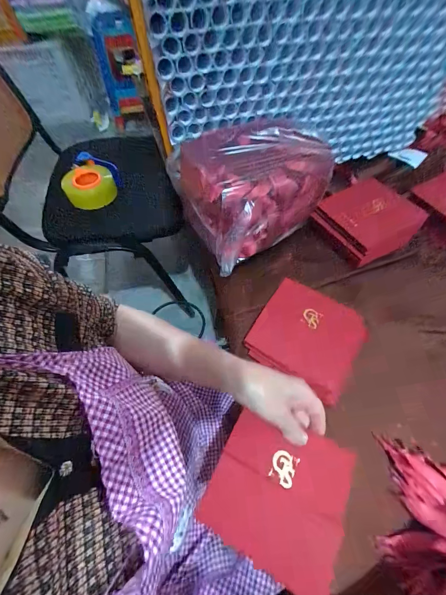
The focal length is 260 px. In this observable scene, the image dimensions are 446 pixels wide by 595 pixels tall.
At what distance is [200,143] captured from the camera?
1.621ft

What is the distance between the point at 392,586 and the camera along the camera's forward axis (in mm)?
275

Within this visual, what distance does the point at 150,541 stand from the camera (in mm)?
176

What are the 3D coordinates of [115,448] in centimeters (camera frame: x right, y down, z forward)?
(-9.1, 12.7, 21.6)

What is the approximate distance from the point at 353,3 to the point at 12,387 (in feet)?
2.19

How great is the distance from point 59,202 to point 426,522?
3.163 feet

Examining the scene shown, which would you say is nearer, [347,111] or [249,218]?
[249,218]

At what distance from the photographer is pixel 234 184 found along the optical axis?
15.60 inches

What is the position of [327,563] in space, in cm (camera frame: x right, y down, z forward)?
(11.2, 28.4, 27.3)

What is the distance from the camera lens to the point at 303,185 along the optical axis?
1.342ft

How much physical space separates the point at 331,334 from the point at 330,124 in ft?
1.53

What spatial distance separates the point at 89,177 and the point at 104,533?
748 mm

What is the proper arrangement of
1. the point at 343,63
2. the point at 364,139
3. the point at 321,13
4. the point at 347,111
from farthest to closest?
the point at 364,139 > the point at 347,111 > the point at 343,63 > the point at 321,13

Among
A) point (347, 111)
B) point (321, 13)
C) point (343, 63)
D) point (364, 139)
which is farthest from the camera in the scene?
point (364, 139)

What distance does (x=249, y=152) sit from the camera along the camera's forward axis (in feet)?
1.45

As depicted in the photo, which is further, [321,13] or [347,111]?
[347,111]

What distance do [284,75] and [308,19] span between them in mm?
73

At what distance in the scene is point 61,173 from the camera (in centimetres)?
68.8

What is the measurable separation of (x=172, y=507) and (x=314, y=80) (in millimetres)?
677

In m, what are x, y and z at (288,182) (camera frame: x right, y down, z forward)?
(0.101, -0.177, 0.394)

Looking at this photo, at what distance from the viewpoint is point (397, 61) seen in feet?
1.61

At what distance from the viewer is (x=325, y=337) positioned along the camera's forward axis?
41.5 centimetres

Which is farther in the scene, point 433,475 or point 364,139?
point 364,139
